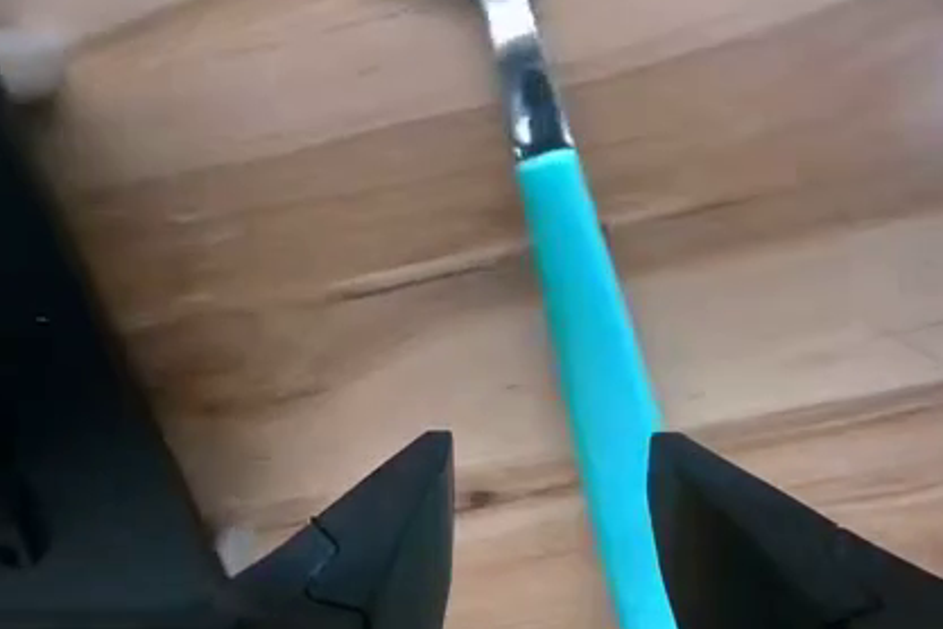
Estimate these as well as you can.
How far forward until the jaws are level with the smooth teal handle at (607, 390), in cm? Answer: 3.2 cm.
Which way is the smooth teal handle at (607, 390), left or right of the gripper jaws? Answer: Pretty sure it's right.
